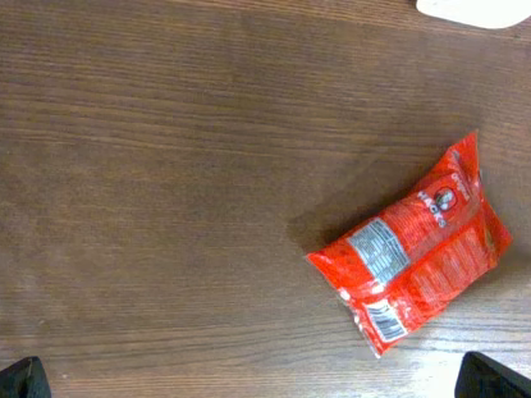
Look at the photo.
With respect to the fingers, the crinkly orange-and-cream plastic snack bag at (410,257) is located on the right.
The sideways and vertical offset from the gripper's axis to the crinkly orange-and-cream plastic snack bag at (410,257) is 0.116 metres to the right and 0.083 metres down.
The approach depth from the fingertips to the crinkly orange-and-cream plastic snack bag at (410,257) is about 0.202 metres.
